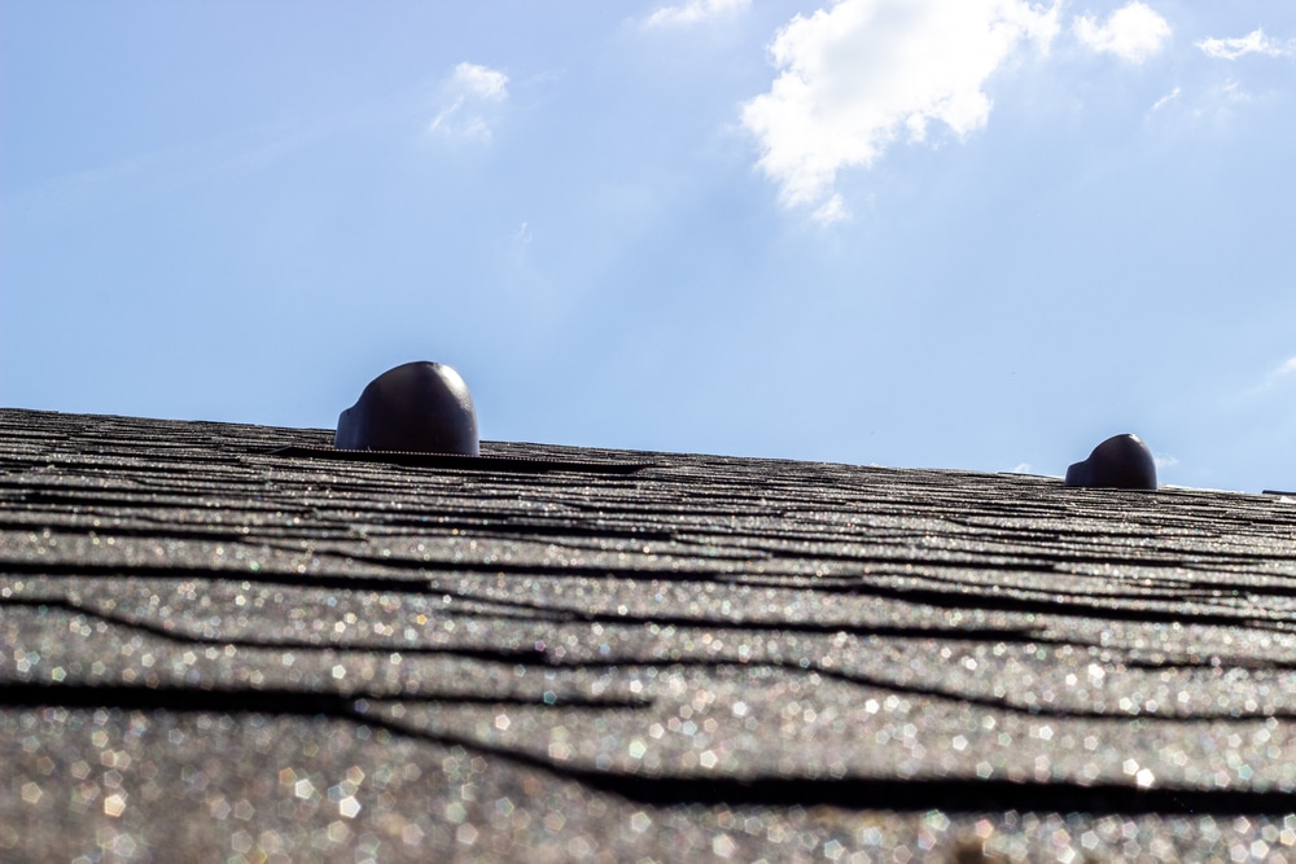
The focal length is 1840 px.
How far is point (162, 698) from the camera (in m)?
1.75
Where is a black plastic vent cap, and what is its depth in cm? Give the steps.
Location: (412, 413)
Edge pixels: (337, 420), (474, 408)
Apparent size = √((474 − 337)² + (420 − 408)²) = 138 px
Physical size ≈ 27.0 cm
Distance from the camera = focal length × physical size / apparent size = 1840 × 27.0 / 138 = 360.0 cm
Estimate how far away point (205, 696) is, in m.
1.75
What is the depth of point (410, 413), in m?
3.58
